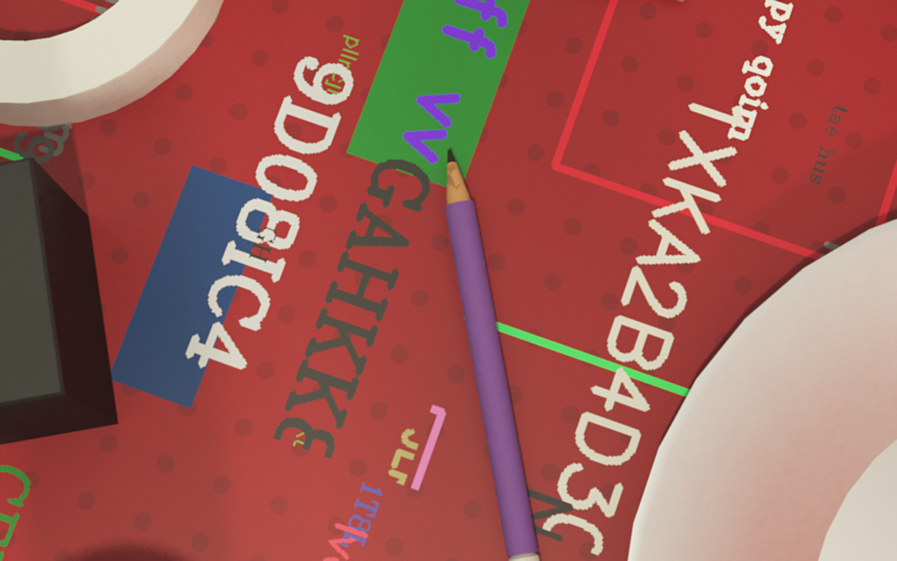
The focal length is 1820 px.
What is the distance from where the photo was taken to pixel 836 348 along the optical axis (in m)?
0.487

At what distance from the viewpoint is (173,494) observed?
0.497 m

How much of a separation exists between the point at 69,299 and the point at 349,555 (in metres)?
0.103

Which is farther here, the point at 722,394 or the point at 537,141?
the point at 537,141

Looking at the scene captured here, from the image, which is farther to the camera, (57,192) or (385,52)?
(385,52)

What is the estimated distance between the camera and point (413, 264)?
50.7 cm

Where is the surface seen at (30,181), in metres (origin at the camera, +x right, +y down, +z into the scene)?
(-0.102, -0.024, 0.444)

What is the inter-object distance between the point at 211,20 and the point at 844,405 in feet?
0.678

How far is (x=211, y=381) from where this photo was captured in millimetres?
502

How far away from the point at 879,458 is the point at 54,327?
22.1 cm

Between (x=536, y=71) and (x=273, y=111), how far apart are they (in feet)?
0.248

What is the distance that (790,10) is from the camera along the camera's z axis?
1.704 feet

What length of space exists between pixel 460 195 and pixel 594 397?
0.219 feet

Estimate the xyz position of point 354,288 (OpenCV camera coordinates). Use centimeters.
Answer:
(-2.6, 0.2, 50.6)

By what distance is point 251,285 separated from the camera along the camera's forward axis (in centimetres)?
50.7

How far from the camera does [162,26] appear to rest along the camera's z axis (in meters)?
0.496

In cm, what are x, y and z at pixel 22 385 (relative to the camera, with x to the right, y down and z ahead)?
(-10.2, 2.5, 43.5)

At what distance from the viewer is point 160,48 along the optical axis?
1.628ft

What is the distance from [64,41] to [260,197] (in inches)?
2.69

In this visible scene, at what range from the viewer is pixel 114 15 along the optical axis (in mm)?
497
